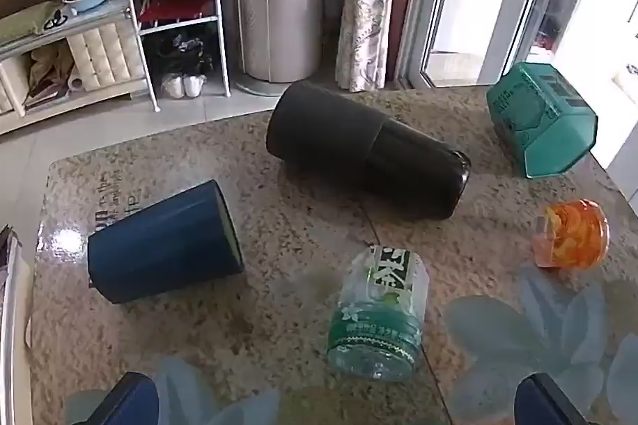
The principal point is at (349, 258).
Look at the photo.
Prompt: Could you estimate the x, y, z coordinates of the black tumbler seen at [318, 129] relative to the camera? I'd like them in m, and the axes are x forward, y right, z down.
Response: (0.357, -0.021, -0.107)

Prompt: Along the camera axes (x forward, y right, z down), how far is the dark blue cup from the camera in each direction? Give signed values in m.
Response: (0.294, -0.118, -0.009)

